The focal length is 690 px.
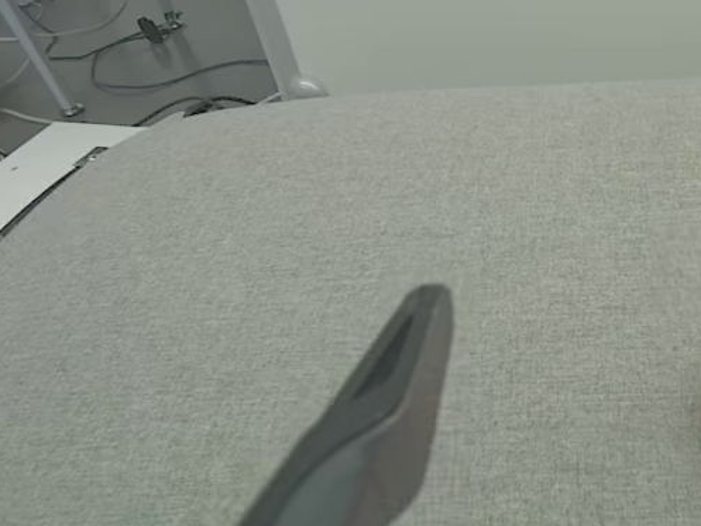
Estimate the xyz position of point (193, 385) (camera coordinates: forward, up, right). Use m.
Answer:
(0.293, -0.047, -0.057)

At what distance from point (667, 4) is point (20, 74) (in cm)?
137.1

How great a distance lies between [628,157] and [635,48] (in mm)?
327

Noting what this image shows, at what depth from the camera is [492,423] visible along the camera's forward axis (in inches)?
9.24

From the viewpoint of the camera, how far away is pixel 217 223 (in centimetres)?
37.7

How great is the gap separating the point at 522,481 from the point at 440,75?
538 mm

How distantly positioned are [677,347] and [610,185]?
0.344 ft

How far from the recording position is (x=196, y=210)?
0.392 m

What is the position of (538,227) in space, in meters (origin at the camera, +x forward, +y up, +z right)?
(0.300, 0.016, 0.082)

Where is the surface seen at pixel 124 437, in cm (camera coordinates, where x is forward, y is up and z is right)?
(28.5, -6.4, -8.0)

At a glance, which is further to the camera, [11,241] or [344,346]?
[11,241]

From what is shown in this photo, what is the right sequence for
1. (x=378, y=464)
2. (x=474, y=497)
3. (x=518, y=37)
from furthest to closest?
1. (x=518, y=37)
2. (x=474, y=497)
3. (x=378, y=464)

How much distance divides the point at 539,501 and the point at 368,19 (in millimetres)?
558

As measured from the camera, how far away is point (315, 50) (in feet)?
2.369

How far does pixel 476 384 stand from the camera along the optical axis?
24.8cm

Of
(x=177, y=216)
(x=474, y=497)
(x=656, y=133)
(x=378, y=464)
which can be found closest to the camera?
(x=378, y=464)

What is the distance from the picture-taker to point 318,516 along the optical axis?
2.83 inches

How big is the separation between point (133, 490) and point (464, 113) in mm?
257

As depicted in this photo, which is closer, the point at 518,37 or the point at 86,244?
the point at 86,244

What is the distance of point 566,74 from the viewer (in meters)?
0.633

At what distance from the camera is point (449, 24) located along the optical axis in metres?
0.644

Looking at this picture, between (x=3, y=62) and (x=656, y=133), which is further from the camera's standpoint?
(x=3, y=62)

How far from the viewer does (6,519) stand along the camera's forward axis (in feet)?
0.906
